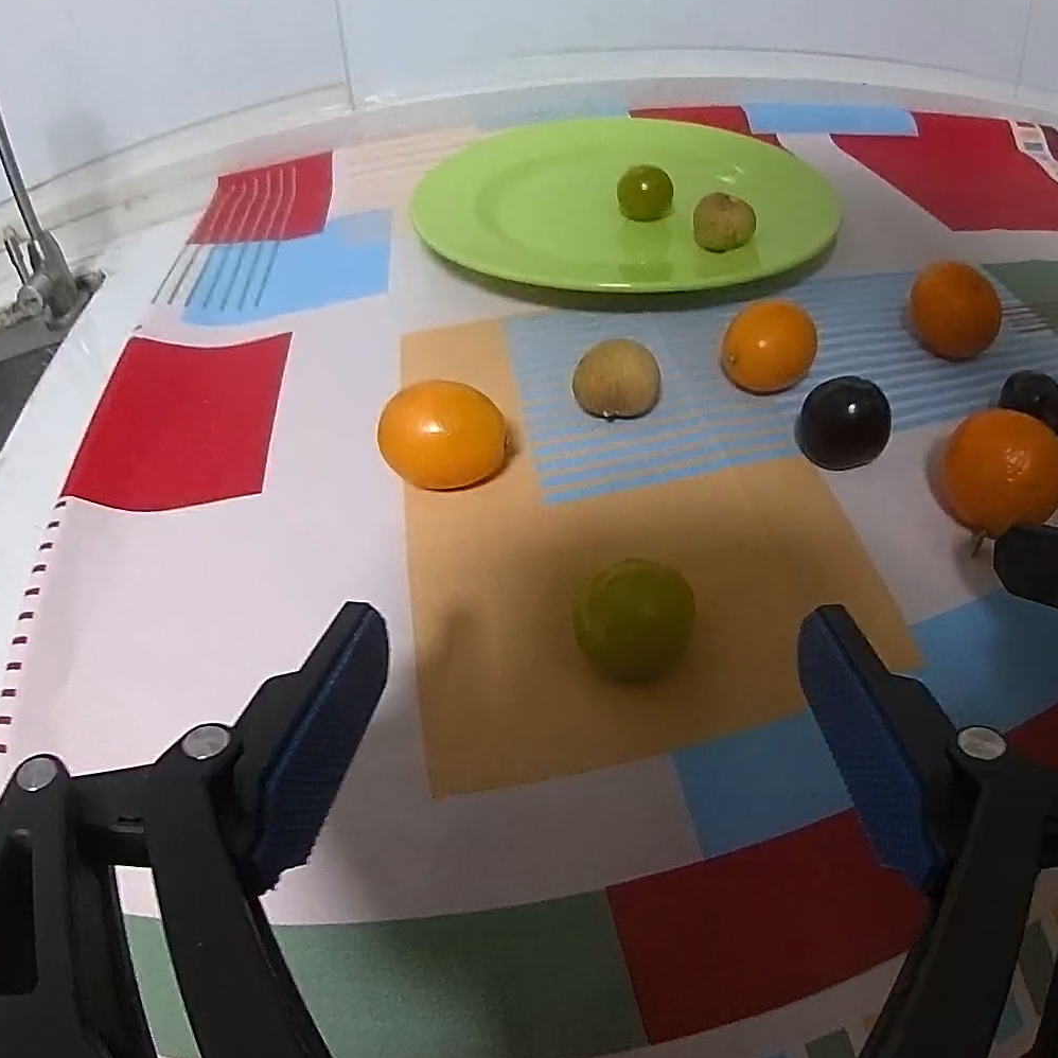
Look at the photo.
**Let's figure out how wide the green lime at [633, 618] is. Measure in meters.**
0.027 meters.

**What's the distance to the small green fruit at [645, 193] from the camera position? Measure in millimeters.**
298 millimeters.

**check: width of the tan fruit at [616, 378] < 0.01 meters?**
Nope.

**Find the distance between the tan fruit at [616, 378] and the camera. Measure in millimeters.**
202 millimeters.

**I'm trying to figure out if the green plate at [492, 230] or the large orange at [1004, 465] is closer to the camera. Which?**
The large orange.

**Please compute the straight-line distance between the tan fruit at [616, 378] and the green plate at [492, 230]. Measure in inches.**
5.5 inches.

